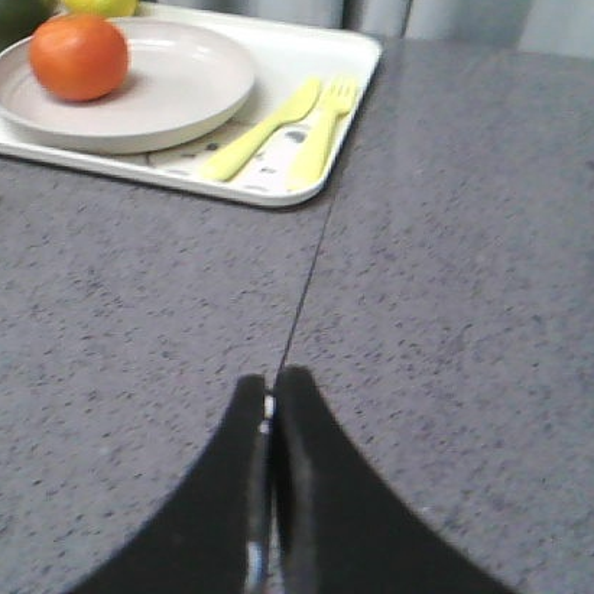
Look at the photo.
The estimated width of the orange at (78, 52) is 7cm.
